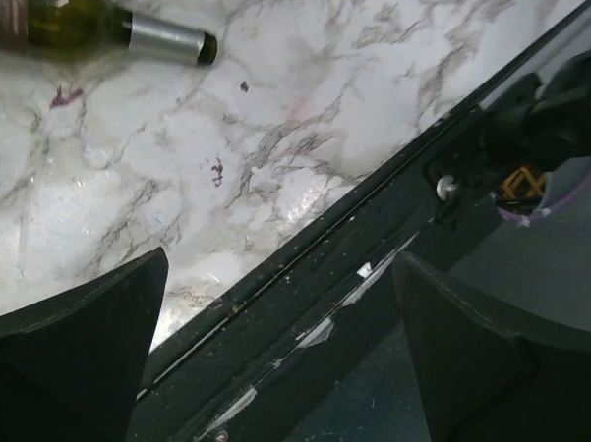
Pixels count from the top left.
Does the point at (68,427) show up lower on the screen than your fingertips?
yes
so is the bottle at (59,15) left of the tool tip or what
yes
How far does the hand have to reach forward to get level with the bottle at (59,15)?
around 6.6 inches
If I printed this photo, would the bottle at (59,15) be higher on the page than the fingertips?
yes
